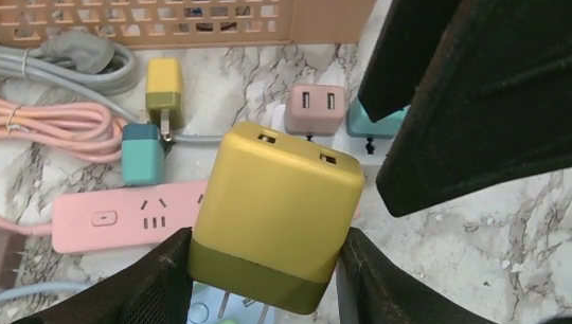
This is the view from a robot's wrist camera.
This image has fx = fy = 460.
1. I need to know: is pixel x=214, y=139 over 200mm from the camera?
yes
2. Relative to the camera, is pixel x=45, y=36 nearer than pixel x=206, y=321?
no
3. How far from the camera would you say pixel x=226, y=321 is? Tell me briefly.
278mm.
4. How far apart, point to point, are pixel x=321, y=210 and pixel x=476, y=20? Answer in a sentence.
My estimate is 57mm.
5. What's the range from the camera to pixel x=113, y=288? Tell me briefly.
92mm.
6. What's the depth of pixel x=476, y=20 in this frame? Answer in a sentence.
The camera is 95mm from pixel x=476, y=20.
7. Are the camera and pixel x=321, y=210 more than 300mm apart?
no
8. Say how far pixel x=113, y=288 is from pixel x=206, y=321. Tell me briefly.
approx 243mm
